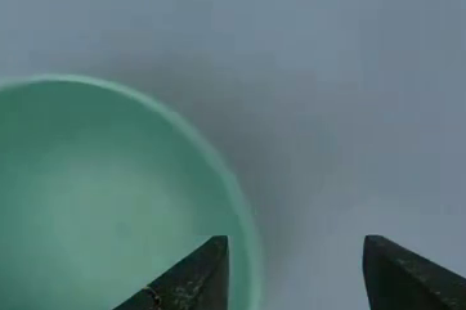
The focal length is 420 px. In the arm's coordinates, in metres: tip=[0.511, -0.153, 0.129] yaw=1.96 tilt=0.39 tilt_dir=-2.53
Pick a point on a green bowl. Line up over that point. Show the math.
Green bowl: pixel (67, 187)
Spot straight below the gripper: (297, 223)
Error right in the picture: about -0.128 m
Error up in the picture: about 0.020 m
Picture right, in the arm's axes = (cos(yaw), sin(yaw)) = (cos(1.96), sin(1.96)) = (-0.379, 0.925)
Picture up, in the arm's axes = (-sin(yaw), cos(yaw)) = (-0.925, -0.379)
Move = error right * picture right + error up * picture up = -0.128 * (-0.379, 0.925) + 0.020 * (-0.925, -0.379) = (0.030, -0.126) m
New position = tip + move = (0.511, -0.153) + (0.030, -0.126) = (0.541, -0.279) m
Distance to move = sqrt(0.030^2 + (-0.126)^2) = 0.130 m
Lined up before moving (within 0.02 m)? 0.130 >= 0.02, so no
